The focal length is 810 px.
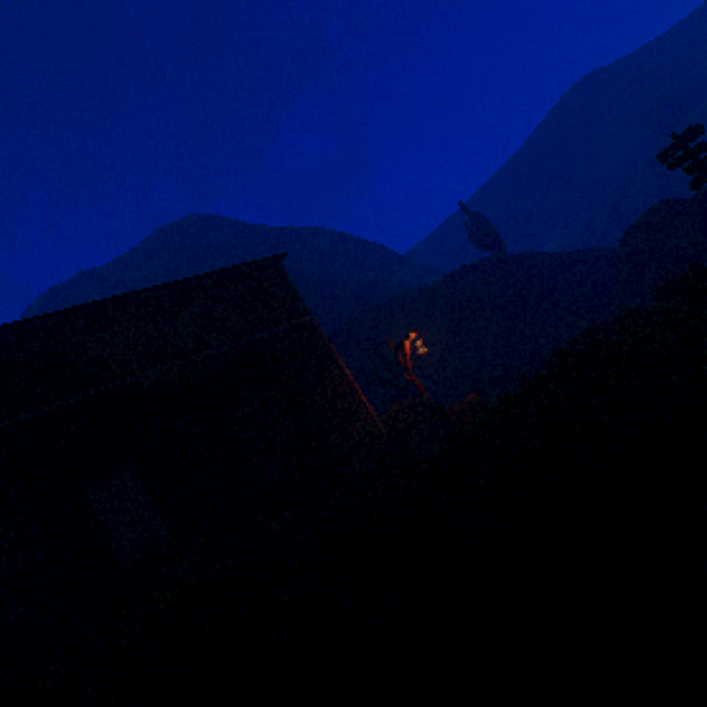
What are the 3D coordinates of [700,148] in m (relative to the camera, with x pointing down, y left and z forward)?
(-5.33, -8.77, 20.87)

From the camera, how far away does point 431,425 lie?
24892mm

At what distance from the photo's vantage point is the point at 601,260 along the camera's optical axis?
4477cm

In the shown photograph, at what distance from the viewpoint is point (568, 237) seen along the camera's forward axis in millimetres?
80913

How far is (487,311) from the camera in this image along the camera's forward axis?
40.1 meters

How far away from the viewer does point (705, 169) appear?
2048cm

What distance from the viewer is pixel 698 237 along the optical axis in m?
33.4

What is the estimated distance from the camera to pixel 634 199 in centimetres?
7215

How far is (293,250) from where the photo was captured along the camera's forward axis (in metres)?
64.1

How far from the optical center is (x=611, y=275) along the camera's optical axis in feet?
144
